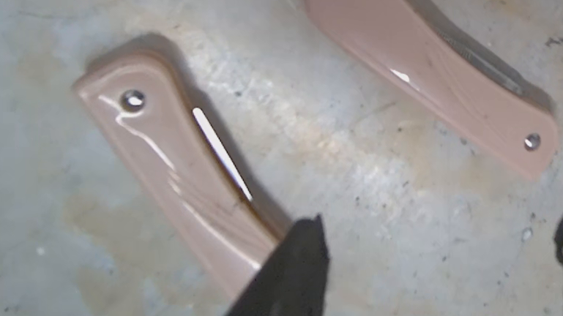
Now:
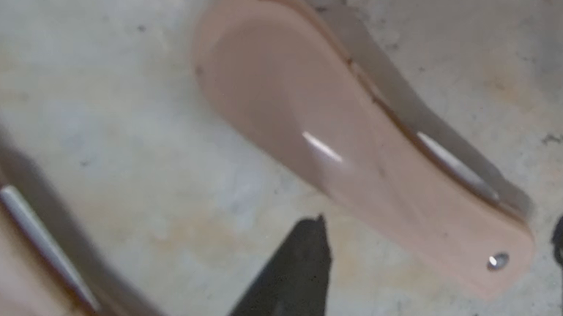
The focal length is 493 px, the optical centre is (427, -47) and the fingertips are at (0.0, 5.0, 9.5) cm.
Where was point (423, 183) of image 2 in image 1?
[461, 75]
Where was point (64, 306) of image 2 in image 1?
[235, 198]
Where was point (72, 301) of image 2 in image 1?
[239, 196]
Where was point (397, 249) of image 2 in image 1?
[457, 148]
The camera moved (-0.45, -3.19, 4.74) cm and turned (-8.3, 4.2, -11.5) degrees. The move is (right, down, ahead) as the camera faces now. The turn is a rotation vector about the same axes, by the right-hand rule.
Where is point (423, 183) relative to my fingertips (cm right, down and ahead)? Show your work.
Match in image 1: (461, 75)
Lens distortion: small
With the camera's turn undone = (461, 75) rotated by (8.3, -4.2, 11.5) degrees = (407, 2)
Disparity in y = 2 - 183 = -181 px
Pixels from centre = 2 - (-47) = 49 px
Depth = (focal length * move down - pixels from centre * move ahead) / disparity = (493 * (-3.19) - 49 * 4.74) / (-181) = (-1572.67 - 232.26) / (-181) = -1804.93 / (-181) = 10.0 cm
Right of the camera ≈ -0.1 cm
Down from the camera ≈ 4.3 cm
From the fingertips = (right, down, depth) - fingertips = (-0.1, 4.3, 10.0) - (0.0, 5.0, 9.5) = (-0.1, -0.7, 0.5) cm
Would the fingertips close on that exact spot? maybe
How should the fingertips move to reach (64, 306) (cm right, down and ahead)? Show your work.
Match in image 1: (235, 198)
Lens distortion: small
With the camera's turn undone = (235, 198) rotated by (8.3, -4.2, 11.5) degrees = (166, 77)
Disparity in y = 77 - 306 = -229 px
Pixels from centre = 77 - (-47) = 124 px
Depth = (focal length * move down - pixels from centre * move ahead) / disparity = (493 * (-3.19) - 124 * 4.74) / (-229) = (-1572.67 - 587.76) / (-229) = -2160.43 / (-229) = 9.4 cm
Right of the camera ≈ -7.0 cm
Down from the camera ≈ 6.3 cm
From the fingertips = (right, down, depth) - fingertips = (-7.0, 6.3, 9.4) - (0.0, 5.0, 9.5) = (-7.0, 1.3, -0.1) cm
Would the fingertips close on that exact spot? no
